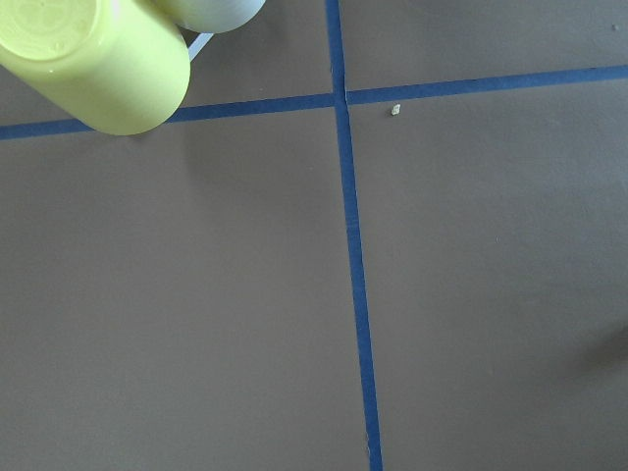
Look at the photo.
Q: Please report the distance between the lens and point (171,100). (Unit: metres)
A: 0.241 meters.
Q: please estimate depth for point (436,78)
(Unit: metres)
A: 0.332 meters.
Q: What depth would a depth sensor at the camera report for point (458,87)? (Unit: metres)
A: 0.333 meters.
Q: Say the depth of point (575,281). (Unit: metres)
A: 0.342 meters.
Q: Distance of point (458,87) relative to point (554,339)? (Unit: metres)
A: 0.201 meters.
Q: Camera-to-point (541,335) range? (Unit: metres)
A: 0.343 meters.
